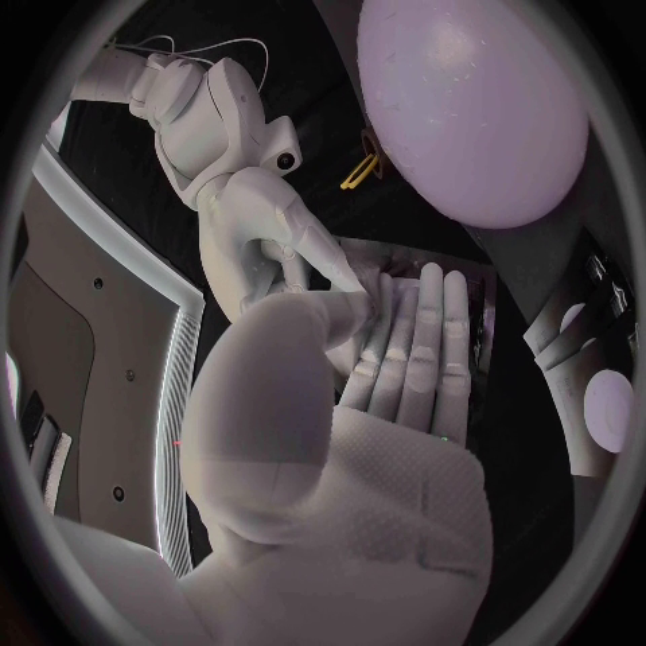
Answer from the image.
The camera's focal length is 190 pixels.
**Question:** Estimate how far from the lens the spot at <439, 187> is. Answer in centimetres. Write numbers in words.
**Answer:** Eight centimetres.

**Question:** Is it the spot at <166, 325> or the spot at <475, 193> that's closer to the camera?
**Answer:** The spot at <475, 193>.

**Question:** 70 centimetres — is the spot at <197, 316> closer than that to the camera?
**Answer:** No.

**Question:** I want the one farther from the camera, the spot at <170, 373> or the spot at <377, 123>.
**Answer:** The spot at <170, 373>.

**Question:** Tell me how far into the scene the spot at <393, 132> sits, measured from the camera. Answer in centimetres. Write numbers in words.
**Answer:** Eight centimetres.

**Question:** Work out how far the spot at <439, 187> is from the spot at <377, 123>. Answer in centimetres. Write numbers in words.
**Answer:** Five centimetres.

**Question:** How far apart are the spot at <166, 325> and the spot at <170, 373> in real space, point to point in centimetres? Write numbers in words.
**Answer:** Twenty-nine centimetres.

